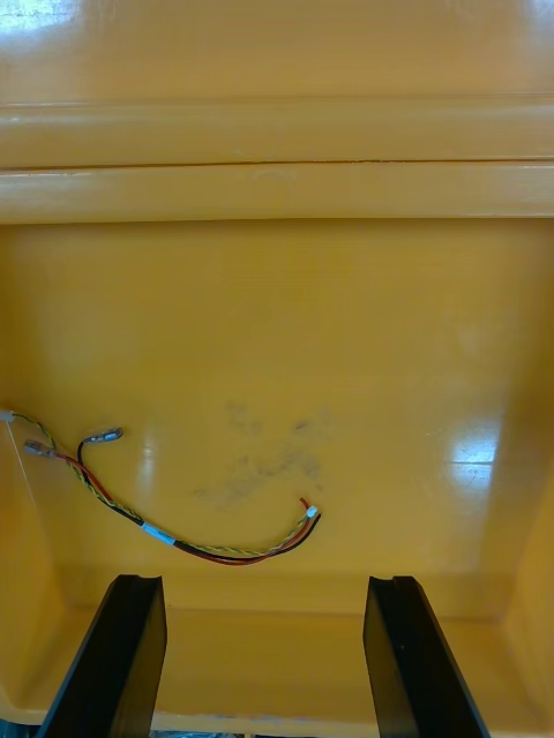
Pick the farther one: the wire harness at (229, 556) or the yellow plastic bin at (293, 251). It would be the wire harness.
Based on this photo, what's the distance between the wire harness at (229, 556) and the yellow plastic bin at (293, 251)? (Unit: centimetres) That's roughly 19.4 cm.
